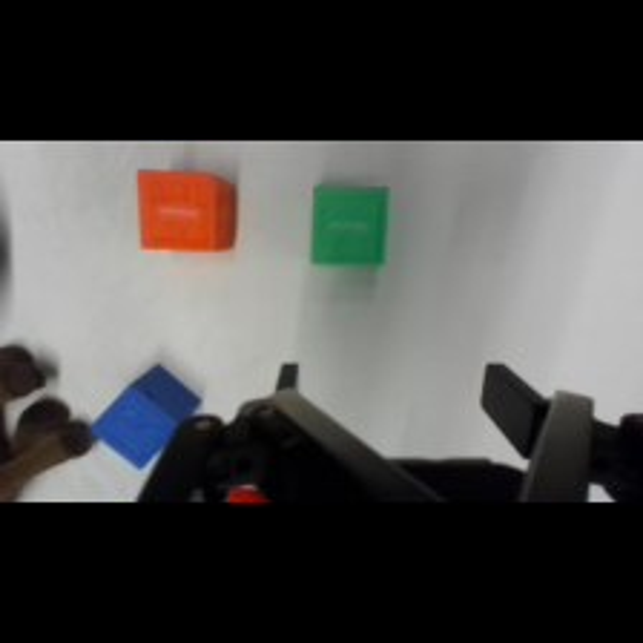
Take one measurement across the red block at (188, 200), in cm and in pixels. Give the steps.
True size ≈ 5.3 cm
Edge pixels: (188, 173), (188, 251)
Apparent size = 251 - 173 = 78 px
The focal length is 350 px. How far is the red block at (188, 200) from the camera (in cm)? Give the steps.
Distance from the camera = focal length × true size / apparent size = 350 × 5.3 / 78 = 23.8 cm
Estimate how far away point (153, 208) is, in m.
0.244
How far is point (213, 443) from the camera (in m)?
0.098
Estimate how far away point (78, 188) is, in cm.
28.9
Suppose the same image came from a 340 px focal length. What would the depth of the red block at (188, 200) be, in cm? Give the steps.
Distance from the camera = focal length × true size / apparent size = 340 × 5.3 / 78 = 23.1 cm
